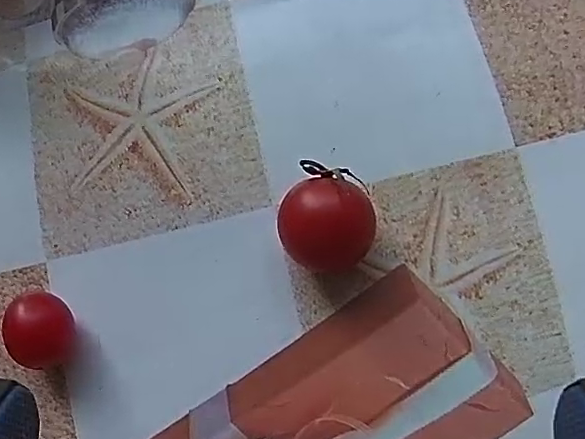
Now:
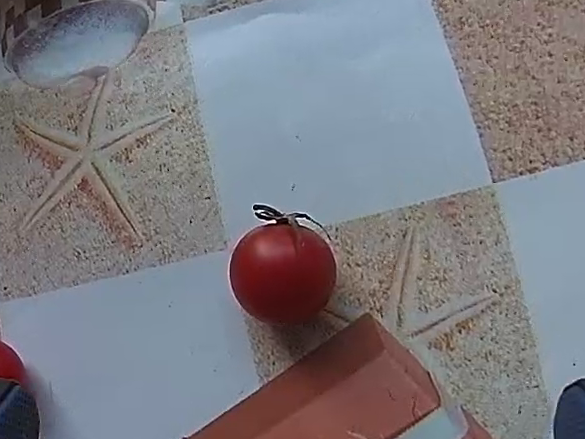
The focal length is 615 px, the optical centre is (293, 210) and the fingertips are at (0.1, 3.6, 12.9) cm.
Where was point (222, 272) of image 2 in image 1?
[269, 224]
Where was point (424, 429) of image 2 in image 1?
[456, 373]
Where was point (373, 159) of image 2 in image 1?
[406, 124]
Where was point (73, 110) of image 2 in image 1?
[124, 79]
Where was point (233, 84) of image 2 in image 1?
[276, 57]
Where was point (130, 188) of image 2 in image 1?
[179, 151]
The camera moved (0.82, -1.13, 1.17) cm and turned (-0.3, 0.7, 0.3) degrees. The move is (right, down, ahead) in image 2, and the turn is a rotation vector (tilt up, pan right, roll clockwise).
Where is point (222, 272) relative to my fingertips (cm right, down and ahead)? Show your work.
Same point in image 1: (269, 224)
Lens distortion: small
With the camera's turn undone = (269, 224) rotated by (0.3, -0.7, -0.3) degrees = (262, 221)
Shift in y = 221 − 272 = -51 px
Pixels from centre = 221 − 210 = 11 px
Depth = (focal length × move down − pixels from centre × move ahead) ÷ shift = (615 × (-1.13) − 11 × 1.17) ÷ (-51) = (-694.95 − 12.87) ÷ (-51) = -707.82 ÷ (-51) = 13.9 cm
Right of the camera = (x − centre x) × depth ÷ focal length = (222 − 293) × 13.9 ÷ 615 = -1.6 cm
Down from the camera = (y − centre y) × depth ÷ focal length = (272 − 210) × 13.9 ÷ 615 = 1.4 cm
Offset = (right, down, depth) − fingertips = (-1.6, 1.4, 13.9) − (0.1, 3.6, 12.9) = (-1.7, -2.2, 1.0) cm
Between the fingers? no
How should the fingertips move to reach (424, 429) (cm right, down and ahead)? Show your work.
Same point in image 1: (456, 373)
Lens distortion: large, but it has little effect on this depth
With the camera's turn undone = (456, 373) rotated by (0.3, -0.7, -0.3) degrees = (449, 368)
Shift in y = 368 − 429 = -61 px
Pixels from centre = 368 − 210 = 158 px
Depth = (focal length × move down − pixels from centre × move ahead) ÷ shift = (615 × (-1.13) − 158 × 1.17) ÷ (-61) = (-694.95 − 184.86) ÷ (-61) = -879.81 ÷ (-61) = 14.4 cm
Right of the camera ≈ 3.3 cm
Down from the camera ≈ 5.5 cm
Offset = (right, down, depth) − fingertips = (3.3, 5.5, 14.4) − (0.1, 3.6, 12.9) = (3.2, 1.9, 1.5) cm
Between the fingers? no
